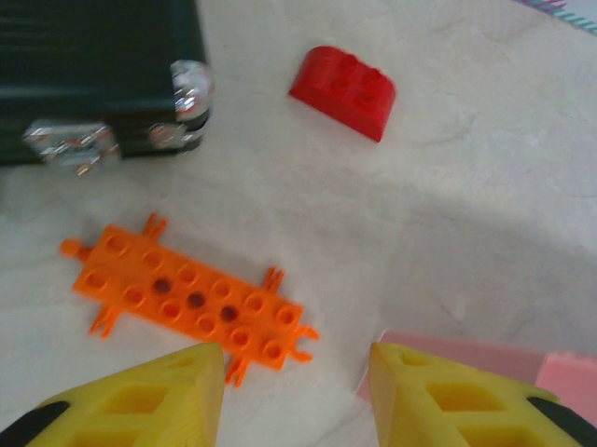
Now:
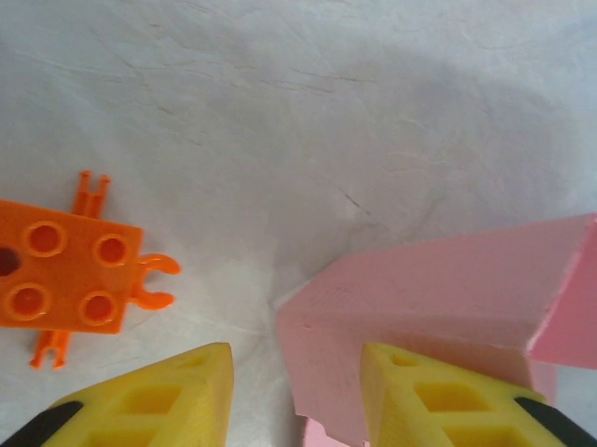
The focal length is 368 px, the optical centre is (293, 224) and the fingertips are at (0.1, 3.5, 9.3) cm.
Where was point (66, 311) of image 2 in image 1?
[256, 349]
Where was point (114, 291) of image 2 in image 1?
[282, 343]
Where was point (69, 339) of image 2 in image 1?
[246, 370]
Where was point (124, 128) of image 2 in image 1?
[296, 243]
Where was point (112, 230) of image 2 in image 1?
[286, 305]
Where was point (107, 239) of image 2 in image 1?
[284, 310]
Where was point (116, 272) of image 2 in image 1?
[285, 331]
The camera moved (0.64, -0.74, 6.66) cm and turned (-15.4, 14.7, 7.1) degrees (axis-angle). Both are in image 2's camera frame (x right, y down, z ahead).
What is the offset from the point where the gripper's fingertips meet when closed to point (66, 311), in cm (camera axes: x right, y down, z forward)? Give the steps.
In image 1: (256, 349)
Lens distortion: small
Without the rotation = (256, 349) rotated by (15.4, -14.7, -7.1) degrees = (171, 259)
Parallax in x = 171 - 66 = 105 px
Pixels from centre = 171 - 293 = -122 px
Depth = (focal length · move right - pixels from centre · move ahead) / parallax = (368 · 0.64 - (-122) · 6.66) / 105 = (235.52 - (-812.52)) / 105 = 1048.04 / 105 = 10.0 cm
Right of the camera = (x - centre x) · depth / focal length = (66 - 293) · 10.0 / 368 = -6.2 cm
Down from the camera = (y - centre y) · depth / focal length = (311 - 224) · 10.0 / 368 = 2.4 cm
Offset = (right, down, depth) - fingertips = (-6.2, 2.4, 10.0) - (0.1, 3.5, 9.3) = (-6.3, -1.1, 0.7) cm
Between the fingers? no
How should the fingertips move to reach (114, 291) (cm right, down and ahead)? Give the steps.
In image 1: (282, 343)
Lens distortion: small
Without the rotation = (282, 343) rotated by (15.4, -14.7, -7.1) degrees = (196, 249)
Parallax in x = 196 - 114 = 82 px
Pixels from centre = 196 - 293 = -97 px
Depth = (focal length · move right - pixels from centre · move ahead) / parallax = (368 · 0.64 - (-97) · 6.66) / 82 = (235.52 - (-646.02)) / 82 = 881.54 / 82 = 10.8 cm
Right of the camera = (x - centre x) · depth / focal length = (114 - 293) · 10.8 / 368 = -5.3 cm
Down from the camera = (y - centre y) · depth / focal length = (291 - 224) · 10.8 / 368 = 2.0 cm
Offset = (right, down, depth) - fingertips = (-5.3, 2.0, 10.8) - (0.1, 3.5, 9.3) = (-5.4, -1.5, 1.5) cm
Between the fingers? no
